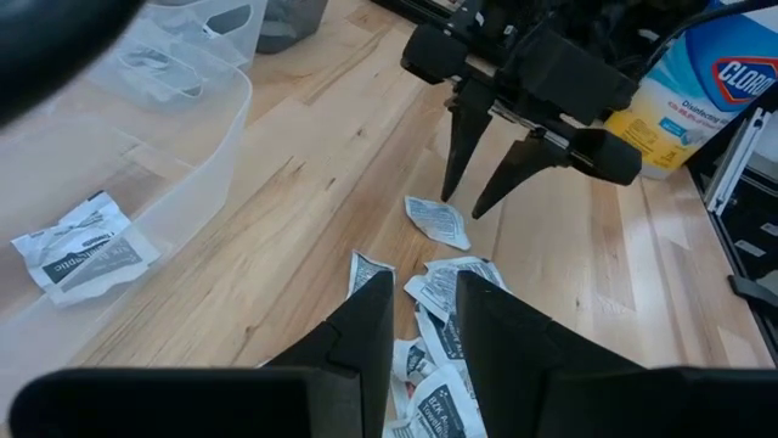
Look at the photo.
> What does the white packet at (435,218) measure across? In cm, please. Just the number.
4.9
